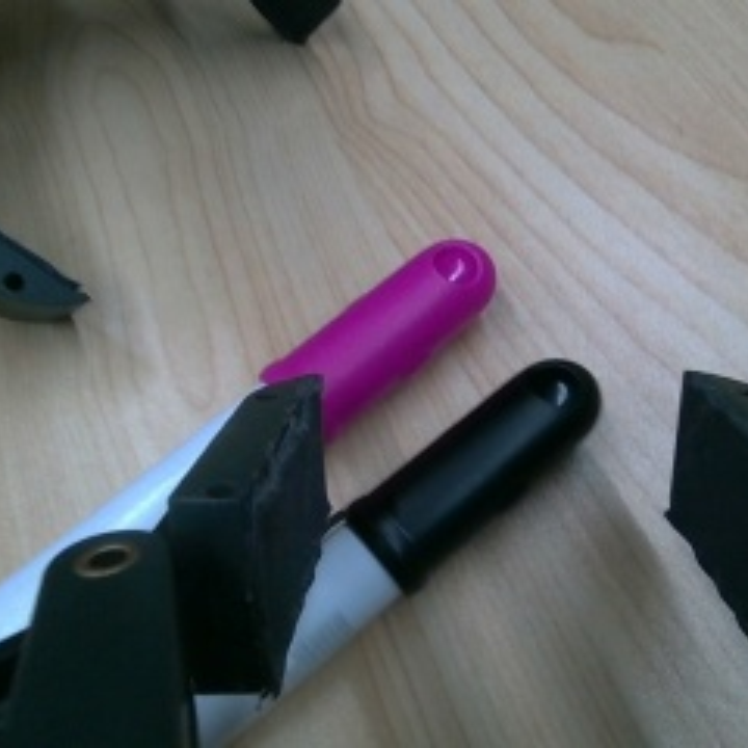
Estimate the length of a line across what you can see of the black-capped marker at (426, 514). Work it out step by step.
True span ≈ 1.5 cm
Edge pixels: (395, 474), (454, 550)
Apparent span = √((454 - 395)² + (550 - 474)²) = 96 px
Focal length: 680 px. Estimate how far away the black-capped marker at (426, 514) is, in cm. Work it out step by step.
Depth = focal length · true span / apparent span = 680 · 1.5 / 96 = 10.6 cm
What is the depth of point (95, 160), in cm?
15.8
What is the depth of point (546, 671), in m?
0.11
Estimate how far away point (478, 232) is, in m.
0.14
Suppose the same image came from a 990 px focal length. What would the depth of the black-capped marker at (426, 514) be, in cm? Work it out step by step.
Depth = focal length · true span / apparent span = 990 · 1.5 / 96 = 15.5 cm
